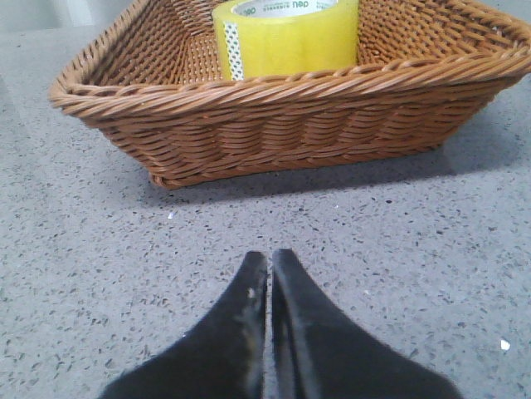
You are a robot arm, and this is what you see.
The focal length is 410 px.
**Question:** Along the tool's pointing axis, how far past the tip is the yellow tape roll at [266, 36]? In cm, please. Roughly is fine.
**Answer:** 19 centimetres

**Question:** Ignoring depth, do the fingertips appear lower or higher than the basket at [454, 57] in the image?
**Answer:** lower

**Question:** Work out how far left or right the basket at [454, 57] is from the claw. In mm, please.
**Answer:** right by 85 millimetres

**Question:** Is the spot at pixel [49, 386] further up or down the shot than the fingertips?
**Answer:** down

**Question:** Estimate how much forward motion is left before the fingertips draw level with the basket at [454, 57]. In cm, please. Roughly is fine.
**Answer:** 9 centimetres

